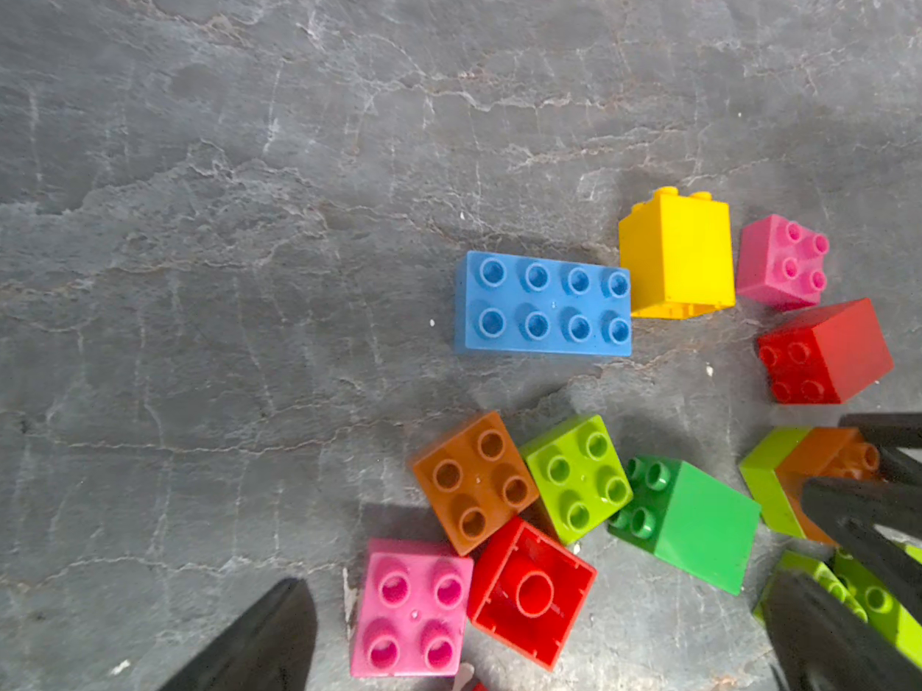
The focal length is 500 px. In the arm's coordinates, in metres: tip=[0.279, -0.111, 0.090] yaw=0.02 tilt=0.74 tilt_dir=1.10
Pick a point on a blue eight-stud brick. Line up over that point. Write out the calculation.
Blue eight-stud brick: pixel (542, 305)
Where the gripper would land: (456, 535)
Offset right in the image ≈ 0.028 m
Offset up in the image ≈ 0.069 m
Image right, in the arm's axes = (cos(yaw), sin(yaw)) = (cos(0.02), sin(0.02)) = (1.000, 0.020)
Image up, in the arm's axes = (-sin(yaw), cos(yaw)) = (-0.020, 1.000)
Move = offset right * image right + offset up * image up = 0.028 * (1.000, 0.020) + 0.069 * (-0.020, 1.000) = (0.027, 0.070) m
New position = tip + move = (0.279, -0.111) + (0.027, 0.070) = (0.306, -0.041) m
Length of the move = sqrt(0.027^2 + 0.070^2) = 0.075 m
Lined up to begin with (within 0.02 m)? 0.075 >= 0.02, so no
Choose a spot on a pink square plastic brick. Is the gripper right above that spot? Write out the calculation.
Pink square plastic brick: pixel (411, 608)
Where the gripper would land: (456, 535)
Offset right in the image ≈ -0.013 m
Offset up in the image ≈ -0.019 m
Image right, in the arm's axes = (cos(yaw), sin(yaw)) = (cos(0.02), sin(0.02)) = (1.000, 0.020)
Image up, in the arm's axes = (-sin(yaw), cos(yaw)) = (-0.020, 1.000)
Move = offset right * image right + offset up * image up = -0.013 * (1.000, 0.020) + (-0.019) * (-0.020, 1.000) = (-0.013, -0.019) m
New position = tip + move = (0.279, -0.111) + (-0.013, -0.019) = (0.266, -0.130) m
Length of the move = sqrt((-0.013)^2 + (-0.019)^2) = 0.023 m
Lined up (within 0.02 m)? 0.023 >= 0.02, so no
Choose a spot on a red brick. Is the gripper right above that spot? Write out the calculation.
Red brick: pixel (532, 593)
Where the gripper would land: (456, 535)
Offset right in the image ≈ 0.026 m
Offset up in the image ≈ -0.020 m
Image right, in the arm's axes = (cos(yaw), sin(yaw)) = (cos(0.02), sin(0.02)) = (1.000, 0.020)
Image up, in the arm's axes = (-sin(yaw), cos(yaw)) = (-0.020, 1.000)
Move = offset right * image right + offset up * image up = 0.026 * (1.000, 0.020) + (-0.020) * (-0.020, 1.000) = (0.026, -0.019) m
New position = tip + move = (0.279, -0.111) + (0.026, -0.019) = (0.305, -0.130) m
Length of the move = sqrt(0.026^2 + (-0.019)^2) = 0.032 m
Lined up (within 0.02 m)? 0.032 >= 0.02, so no
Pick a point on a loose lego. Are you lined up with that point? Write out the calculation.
Loose lego: pixel (579, 477)
Where the gripper would land: (456, 535)
Offset right in the image ≈ 0.042 m
Offset up in the image ≈ 0.014 m
Image right, in the arm's axes = (cos(yaw), sin(yaw)) = (cos(0.02), sin(0.02)) = (1.000, 0.020)
Image up, in the arm's axes = (-sin(yaw), cos(yaw)) = (-0.020, 1.000)
Move = offset right * image right + offset up * image up = 0.042 * (1.000, 0.020) + 0.014 * (-0.020, 1.000) = (0.042, 0.015) m
New position = tip + move = (0.279, -0.111) + (0.042, 0.015) = (0.321, -0.096) m
Length of the move = sqrt(0.042^2 + 0.015^2) = 0.045 m
Lined up (within 0.02 m)? 0.045 >= 0.02, so no
